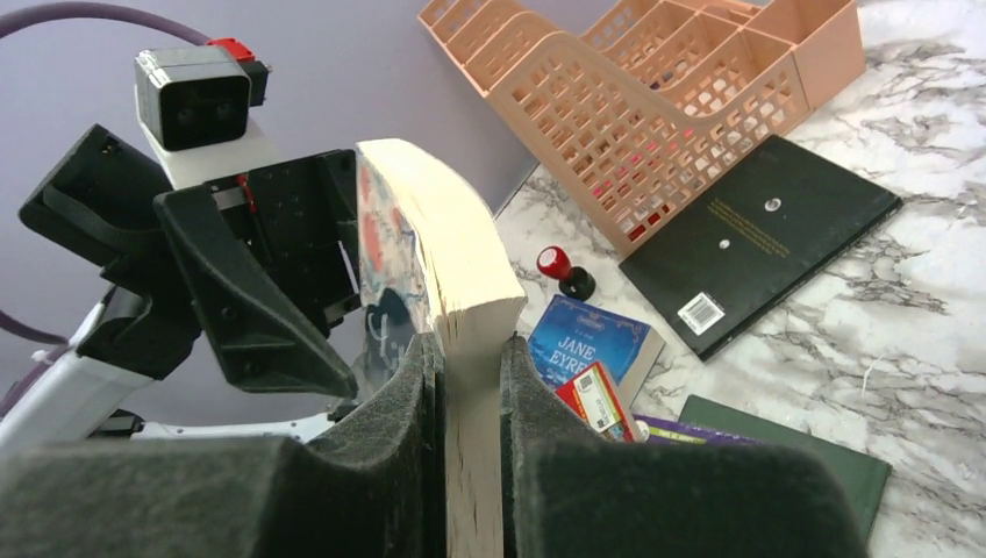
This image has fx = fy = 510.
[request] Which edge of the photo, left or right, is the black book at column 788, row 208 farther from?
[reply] left
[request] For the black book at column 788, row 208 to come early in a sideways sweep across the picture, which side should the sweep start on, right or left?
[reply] right
